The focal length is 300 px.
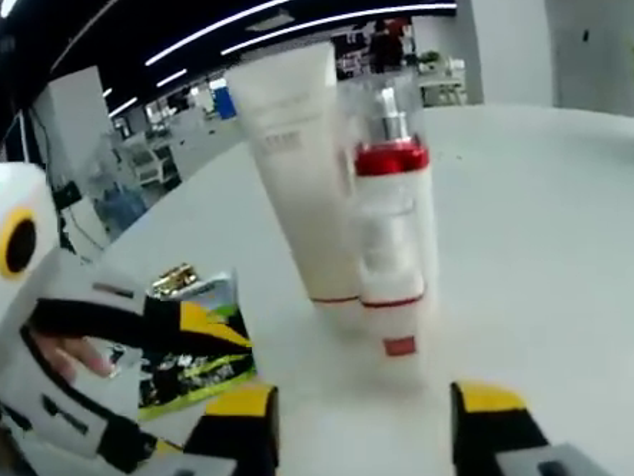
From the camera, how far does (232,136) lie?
257.9 cm

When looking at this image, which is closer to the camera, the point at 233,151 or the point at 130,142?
the point at 233,151

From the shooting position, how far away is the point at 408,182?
136 mm

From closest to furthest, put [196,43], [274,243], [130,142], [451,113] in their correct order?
[274,243]
[451,113]
[130,142]
[196,43]

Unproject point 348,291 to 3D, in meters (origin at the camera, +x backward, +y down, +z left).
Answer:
(-0.192, 0.035, -0.020)

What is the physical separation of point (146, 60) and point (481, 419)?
5809mm

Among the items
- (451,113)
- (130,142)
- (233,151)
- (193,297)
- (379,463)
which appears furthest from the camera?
(130,142)

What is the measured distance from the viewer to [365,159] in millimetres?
141

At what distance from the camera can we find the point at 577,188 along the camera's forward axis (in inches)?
11.37

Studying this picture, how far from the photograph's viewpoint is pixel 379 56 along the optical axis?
3.451 m

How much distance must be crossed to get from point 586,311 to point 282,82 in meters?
0.253

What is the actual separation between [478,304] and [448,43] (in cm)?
582.4

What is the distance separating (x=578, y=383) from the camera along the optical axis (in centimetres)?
11.2

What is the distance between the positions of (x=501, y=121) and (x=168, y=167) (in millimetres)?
3281

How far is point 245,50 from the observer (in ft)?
14.687

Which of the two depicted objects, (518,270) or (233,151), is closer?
(518,270)

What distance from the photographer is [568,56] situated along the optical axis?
67.37 inches

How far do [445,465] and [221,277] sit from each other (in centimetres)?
28.2

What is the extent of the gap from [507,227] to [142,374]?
384 mm

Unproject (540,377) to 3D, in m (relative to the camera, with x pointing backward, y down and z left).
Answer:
(-0.129, 0.085, -0.132)

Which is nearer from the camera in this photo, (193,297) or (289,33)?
(193,297)

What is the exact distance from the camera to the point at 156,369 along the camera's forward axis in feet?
0.729

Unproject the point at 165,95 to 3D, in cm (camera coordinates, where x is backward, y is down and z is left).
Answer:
(-433.8, -246.7, 273.1)
